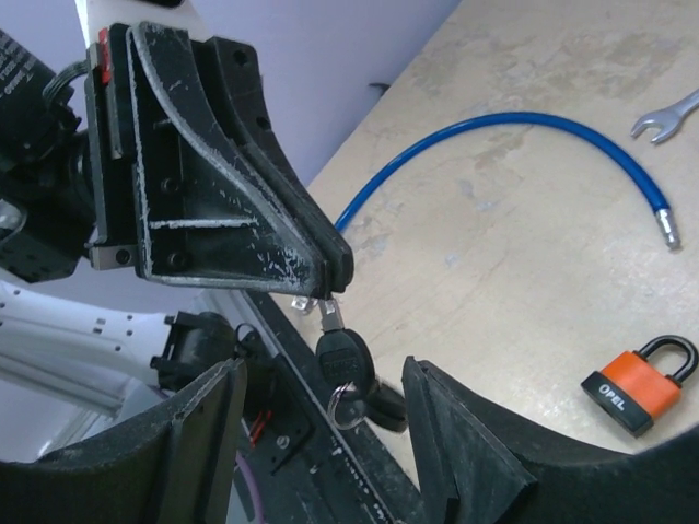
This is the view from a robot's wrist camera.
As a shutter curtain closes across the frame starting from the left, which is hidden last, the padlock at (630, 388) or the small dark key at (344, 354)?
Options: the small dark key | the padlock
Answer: the padlock
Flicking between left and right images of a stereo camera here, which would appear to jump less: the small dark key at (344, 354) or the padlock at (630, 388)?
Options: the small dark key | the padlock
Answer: the padlock
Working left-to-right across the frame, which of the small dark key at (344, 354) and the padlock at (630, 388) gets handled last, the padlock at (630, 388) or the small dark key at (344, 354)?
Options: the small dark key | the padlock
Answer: the padlock
